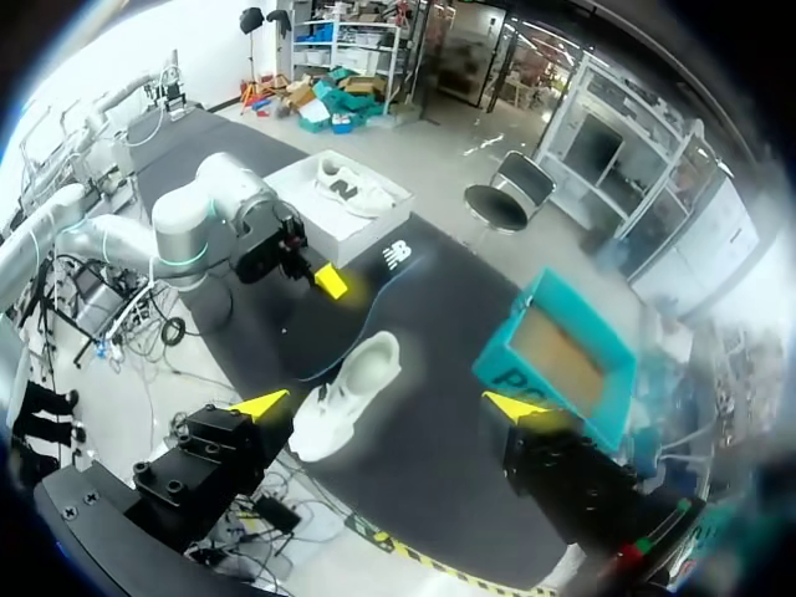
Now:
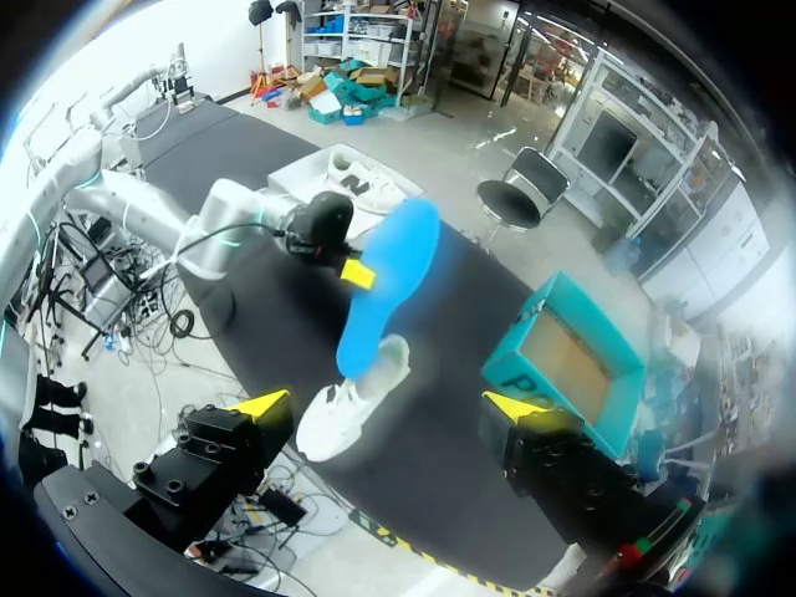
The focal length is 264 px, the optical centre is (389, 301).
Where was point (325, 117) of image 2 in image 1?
[314, 126]
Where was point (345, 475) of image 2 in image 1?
[340, 476]
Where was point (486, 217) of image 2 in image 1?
[474, 220]
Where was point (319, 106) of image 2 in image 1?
[308, 115]
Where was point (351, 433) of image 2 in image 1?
[343, 432]
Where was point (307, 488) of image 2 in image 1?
[301, 494]
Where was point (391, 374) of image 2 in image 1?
[381, 373]
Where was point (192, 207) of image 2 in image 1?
hidden
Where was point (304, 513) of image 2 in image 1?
[298, 519]
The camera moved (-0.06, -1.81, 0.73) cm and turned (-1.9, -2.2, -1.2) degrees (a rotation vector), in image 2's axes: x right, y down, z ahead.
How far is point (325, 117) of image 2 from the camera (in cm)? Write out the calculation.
In image 1: (314, 126)
Lens distortion: too large to triangulate
Estimated depth ≈ 246.5 cm
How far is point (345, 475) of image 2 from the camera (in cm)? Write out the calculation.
In image 1: (340, 476)
Lens distortion: too large to triangulate
Estimated depth ≈ 43.0 cm
